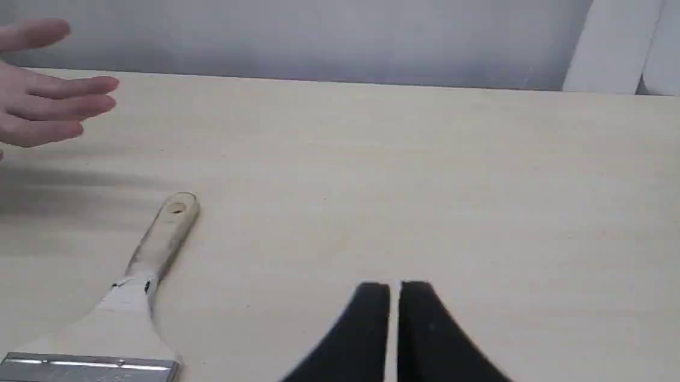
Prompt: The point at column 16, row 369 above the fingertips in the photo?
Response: no

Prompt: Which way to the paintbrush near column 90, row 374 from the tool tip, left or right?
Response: left

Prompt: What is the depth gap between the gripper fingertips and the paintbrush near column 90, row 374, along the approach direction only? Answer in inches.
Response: 5.4 inches

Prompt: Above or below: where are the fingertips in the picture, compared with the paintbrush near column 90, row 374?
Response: above

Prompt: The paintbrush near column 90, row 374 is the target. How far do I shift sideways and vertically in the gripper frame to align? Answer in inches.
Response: 6.5 inches left, 5.0 inches down

